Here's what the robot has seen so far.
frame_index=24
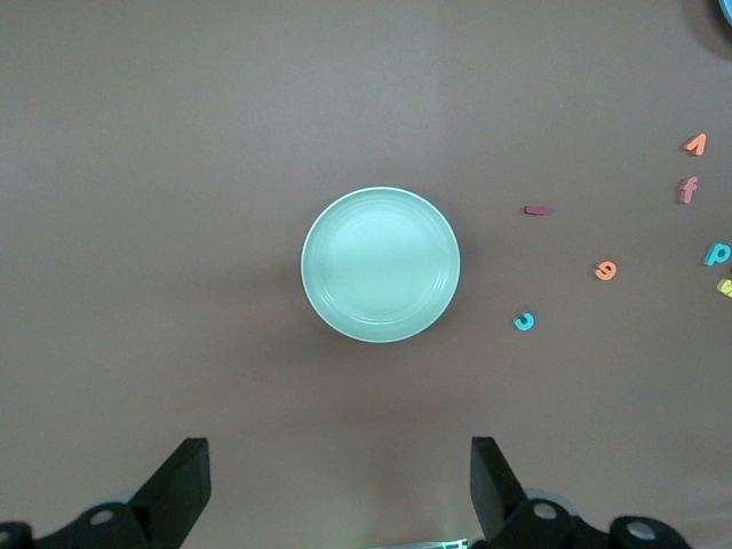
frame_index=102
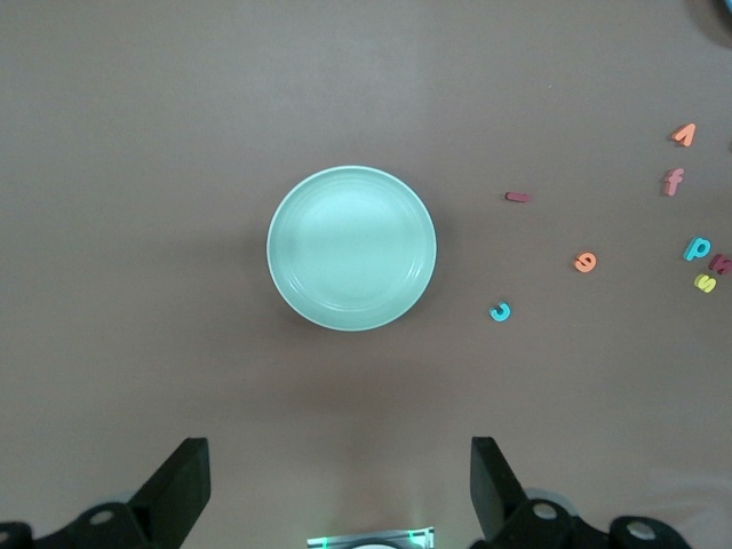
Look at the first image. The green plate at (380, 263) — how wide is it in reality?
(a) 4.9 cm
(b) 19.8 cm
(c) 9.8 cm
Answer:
b
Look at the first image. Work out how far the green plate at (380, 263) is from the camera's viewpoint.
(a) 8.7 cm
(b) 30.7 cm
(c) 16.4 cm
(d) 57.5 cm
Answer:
d
